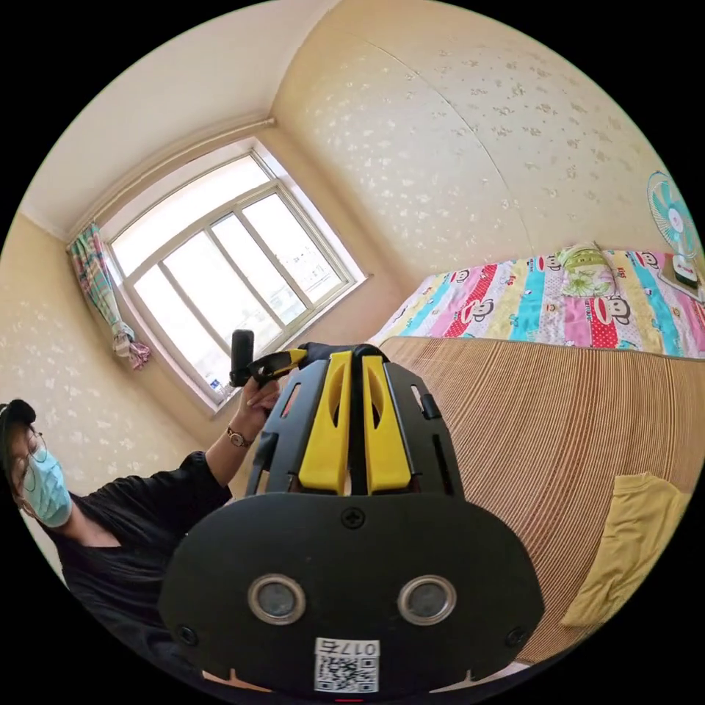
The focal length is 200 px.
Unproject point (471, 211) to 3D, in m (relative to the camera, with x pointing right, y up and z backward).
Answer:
(0.793, 1.003, -1.038)

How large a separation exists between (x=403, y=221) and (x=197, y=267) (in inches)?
74.22

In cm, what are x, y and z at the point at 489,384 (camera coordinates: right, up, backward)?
(47.6, -8.4, -62.7)

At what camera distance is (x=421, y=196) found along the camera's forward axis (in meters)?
1.198

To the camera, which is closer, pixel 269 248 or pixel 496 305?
pixel 496 305

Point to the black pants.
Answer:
(323, 353)

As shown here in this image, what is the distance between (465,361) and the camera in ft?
2.552

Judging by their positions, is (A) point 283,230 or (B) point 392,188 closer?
(B) point 392,188

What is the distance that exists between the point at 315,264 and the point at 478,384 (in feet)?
6.179

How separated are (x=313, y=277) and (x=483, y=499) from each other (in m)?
2.109

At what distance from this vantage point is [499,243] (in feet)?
3.463

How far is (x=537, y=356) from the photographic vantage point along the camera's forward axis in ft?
1.824

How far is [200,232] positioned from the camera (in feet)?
4.600

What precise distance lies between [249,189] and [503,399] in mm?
2635

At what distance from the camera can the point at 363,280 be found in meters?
1.945

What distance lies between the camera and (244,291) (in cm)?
168.0

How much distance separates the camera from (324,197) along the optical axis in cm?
166.6
